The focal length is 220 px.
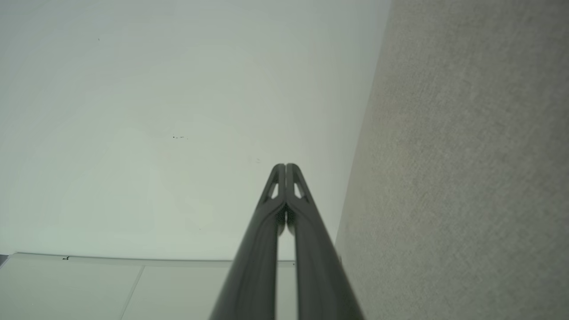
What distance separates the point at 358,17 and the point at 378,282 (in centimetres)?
54.3

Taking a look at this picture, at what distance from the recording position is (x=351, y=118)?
643mm

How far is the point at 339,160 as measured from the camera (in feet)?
2.399

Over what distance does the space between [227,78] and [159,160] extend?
0.394 m

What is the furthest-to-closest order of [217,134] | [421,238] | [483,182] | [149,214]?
[149,214], [217,134], [421,238], [483,182]

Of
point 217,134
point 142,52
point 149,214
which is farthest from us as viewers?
point 149,214

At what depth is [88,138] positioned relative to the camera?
0.706 meters

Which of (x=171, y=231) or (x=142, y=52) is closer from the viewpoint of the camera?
(x=142, y=52)

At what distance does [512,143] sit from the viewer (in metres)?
0.129

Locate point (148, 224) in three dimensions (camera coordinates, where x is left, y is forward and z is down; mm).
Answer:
(596, 950, 299)

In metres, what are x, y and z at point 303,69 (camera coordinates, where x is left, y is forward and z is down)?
(-0.055, 0.568, -0.231)

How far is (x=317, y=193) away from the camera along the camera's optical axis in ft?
2.678

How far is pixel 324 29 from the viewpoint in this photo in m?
0.513

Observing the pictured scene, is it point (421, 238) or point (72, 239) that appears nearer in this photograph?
point (421, 238)

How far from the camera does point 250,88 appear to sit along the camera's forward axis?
0.600m

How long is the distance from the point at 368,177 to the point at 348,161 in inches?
15.07

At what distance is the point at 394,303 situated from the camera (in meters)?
0.262

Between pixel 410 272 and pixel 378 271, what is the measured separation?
0.083 m

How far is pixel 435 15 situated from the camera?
197 mm

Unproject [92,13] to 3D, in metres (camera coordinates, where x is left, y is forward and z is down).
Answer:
(0.467, 0.504, -0.353)

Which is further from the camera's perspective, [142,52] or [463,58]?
[142,52]

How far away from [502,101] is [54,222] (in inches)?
59.39

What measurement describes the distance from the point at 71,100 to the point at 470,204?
0.938m
